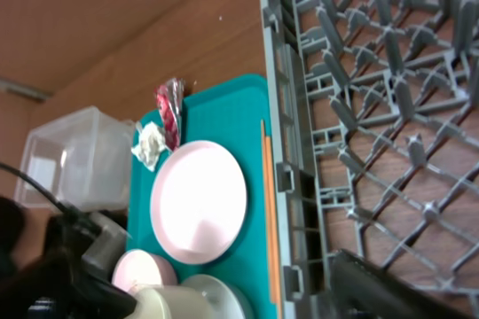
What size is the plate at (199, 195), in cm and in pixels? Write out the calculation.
Actual size ≈ 18.5 cm
Opposite edges: (198, 141), (198, 263)
Size in pixels = 263 - 141 = 122 px
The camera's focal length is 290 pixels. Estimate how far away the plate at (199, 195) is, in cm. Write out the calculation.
Distance = focal length × actual size / size in pixels = 290 × 18.5 / 122 = 44.0 cm
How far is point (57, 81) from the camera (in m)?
0.916
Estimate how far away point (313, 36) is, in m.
0.376
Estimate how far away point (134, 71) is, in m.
0.666
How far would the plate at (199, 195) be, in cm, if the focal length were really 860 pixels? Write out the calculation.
Distance = focal length × actual size / size in pixels = 860 × 18.5 / 122 = 130.4 cm
